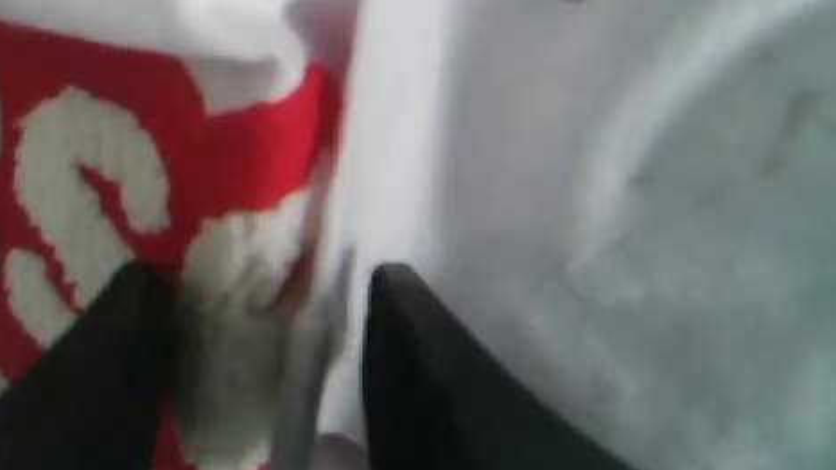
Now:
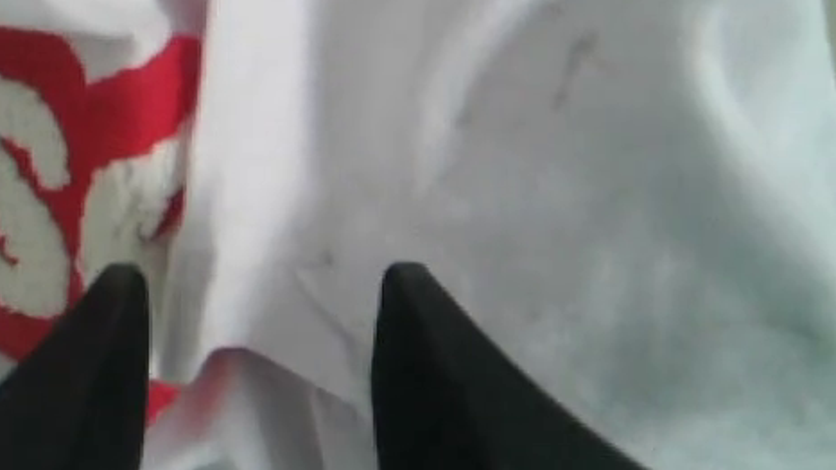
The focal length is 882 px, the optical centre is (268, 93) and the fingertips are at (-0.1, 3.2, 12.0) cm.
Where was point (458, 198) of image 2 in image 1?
[628, 275]
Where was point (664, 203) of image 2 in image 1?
out of view
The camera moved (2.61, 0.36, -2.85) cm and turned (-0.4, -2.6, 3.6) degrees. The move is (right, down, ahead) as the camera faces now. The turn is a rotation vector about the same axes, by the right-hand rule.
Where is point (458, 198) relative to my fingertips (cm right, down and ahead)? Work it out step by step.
Match in image 1: (628, 275)
Lens distortion: small
Without the rotation = (628, 275) rotated by (0.4, 2.6, -3.6) degrees = (686, 248)
Disparity in x = 686 - 458 = 228 px
Pixels from centre = 686 - 268 = 418 px
Depth = (focal length * move right - pixels from centre * move ahead) / disparity = (882 * 2.61 - 418 * (-2.85)) / 228 = (2302.02 - (-1191.3)) / 228 = 3493.32 / 228 = 15.3 cm
Right of the camera = (x - centre x) * depth / focal length = (458 - 268) * 15.3 / 882 = 3.3 cm
Down from the camera = (y - centre y) * depth / focal length = (198 - 93) * 15.3 / 882 = 1.8 cm
Offset = (right, down, depth) - fingertips = (3.3, 1.8, 15.3) - (-0.1, 3.2, 12.0) = (3.4, -1.4, 3.3) cm
Would closing now pinch that exact spot? no
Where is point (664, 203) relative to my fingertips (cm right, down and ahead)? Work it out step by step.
Match in image 1: out of view, so can't triangulate
Estimated depth ~ 14.3 cm
Right of the camera = (x - centre x) * depth / focal length = (664 - 268) * 14.3 / 882 = 6.4 cm
Down from the camera = (y - centre y) * depth / focal length = (203 - 93) * 14.3 / 882 = 1.8 cm
Offset = (right, down, depth) - fingertips = (6.4, 1.8, 14.3) - (-0.1, 3.2, 12.0) = (6.5, -1.4, 2.3) cm
Would closing now pinch that exact spot? no
